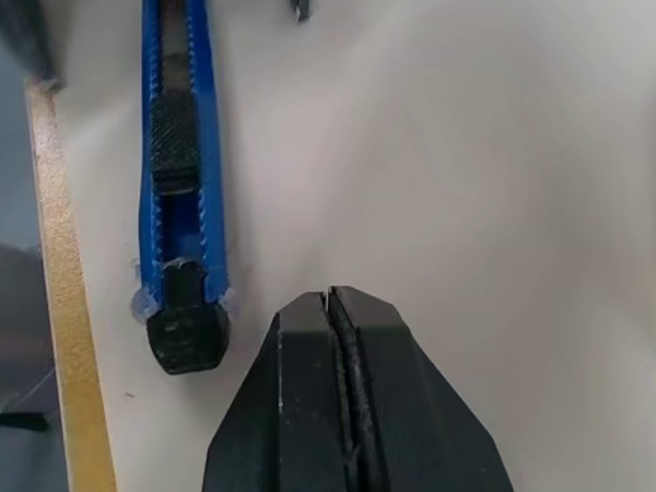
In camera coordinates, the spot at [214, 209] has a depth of 4.2 inches.
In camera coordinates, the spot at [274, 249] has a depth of 4.5 inches.
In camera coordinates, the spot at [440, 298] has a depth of 4.3 inches.
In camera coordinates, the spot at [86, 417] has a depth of 4.1 inches.
